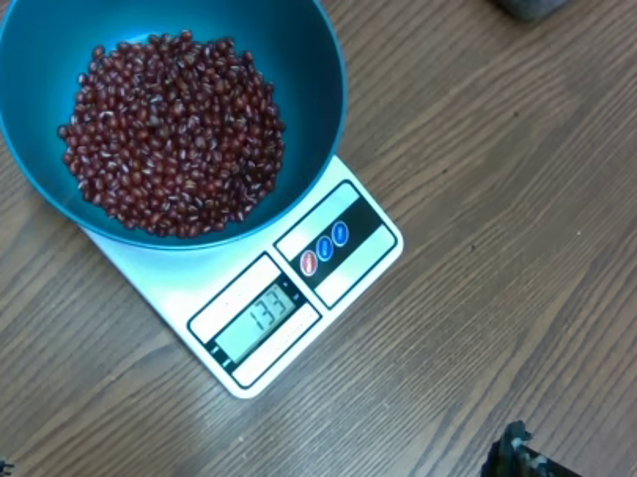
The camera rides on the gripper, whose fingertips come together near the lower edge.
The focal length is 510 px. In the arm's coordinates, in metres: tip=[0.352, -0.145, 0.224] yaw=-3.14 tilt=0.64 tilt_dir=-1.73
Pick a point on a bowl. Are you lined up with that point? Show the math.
Bowl: at (44, 63)
Spot straight below the gripper: (204, 401)
Gap right in the image ≈ -0.092 m
Gap up in the image ≈ 0.176 m
Image right, in the arm's axes = (cos(yaw), sin(yaw)) = (cos(-3.14), sin(-3.14)) = (-1.000, -0.002)
Image up, in the arm's axes = (-sin(yaw), cos(yaw)) = (0.002, -1.000)
Move = gap right * image right + gap up * image up = -0.092 * (-1.000, -0.002) + 0.176 * (0.002, -1.000) = (0.092, -0.176) m
New position = tip + move = (0.352, -0.145) + (0.092, -0.176) = (0.444, -0.321) m
Distance to move = sqrt(0.092^2 + (-0.176)^2) = 0.199 m
Lined up (within 0.02 m)? 0.199 >= 0.02, so no
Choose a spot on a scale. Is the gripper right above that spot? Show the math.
Scale: at (287, 299)
Spot straight below the gripper: (204, 401)
Gap right in the image ≈ 0.048 m
Gap up in the image ≈ 0.063 m
Image right, in the arm's axes = (cos(yaw), sin(yaw)) = (cos(-3.14), sin(-3.14)) = (-1.000, -0.002)
Image up, in the arm's axes = (-sin(yaw), cos(yaw)) = (0.002, -1.000)
Move = gap right * image right + gap up * image up = 0.048 * (-1.000, -0.002) + 0.063 * (0.002, -1.000) = (-0.048, -0.063) m
New position = tip + move = (0.352, -0.145) + (-0.048, -0.063) = (0.304, -0.208) m
Distance to move = sqrt((-0.048)^2 + (-0.063)^2) = 0.079 m
Lined up (within 0.02 m)? 0.079 >= 0.02, so no
